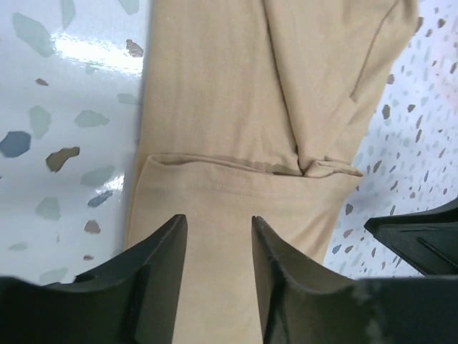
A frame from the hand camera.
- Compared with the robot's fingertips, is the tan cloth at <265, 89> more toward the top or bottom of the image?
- The tan cloth at <265, 89> is nearer the top of the image than the robot's fingertips.
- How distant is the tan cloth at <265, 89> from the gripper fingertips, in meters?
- The Euclidean distance from the gripper fingertips to the tan cloth at <265, 89> is 0.124 m.
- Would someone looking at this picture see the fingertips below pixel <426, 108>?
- Yes.
